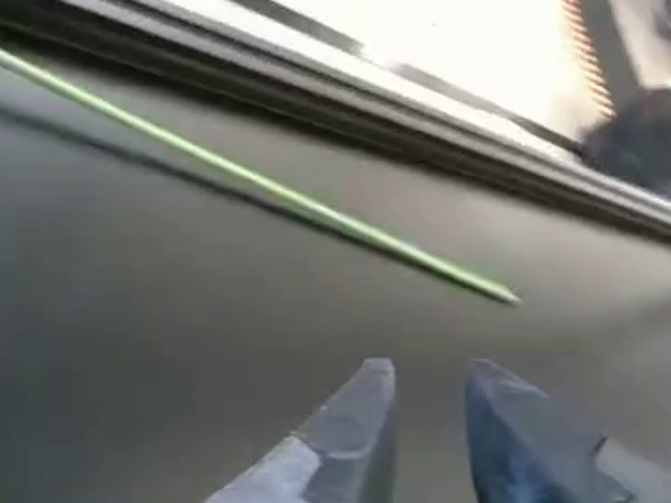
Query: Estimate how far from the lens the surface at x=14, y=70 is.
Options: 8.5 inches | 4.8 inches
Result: 8.5 inches
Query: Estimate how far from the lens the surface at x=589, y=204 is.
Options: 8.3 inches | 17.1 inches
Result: 17.1 inches
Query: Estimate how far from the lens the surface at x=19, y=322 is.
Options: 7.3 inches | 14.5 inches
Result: 7.3 inches
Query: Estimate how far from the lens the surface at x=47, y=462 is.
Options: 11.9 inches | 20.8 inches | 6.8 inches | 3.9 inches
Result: 6.8 inches
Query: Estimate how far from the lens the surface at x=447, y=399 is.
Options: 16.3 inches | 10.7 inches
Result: 10.7 inches
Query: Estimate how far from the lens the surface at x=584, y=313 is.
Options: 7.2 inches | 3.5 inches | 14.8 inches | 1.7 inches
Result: 14.8 inches
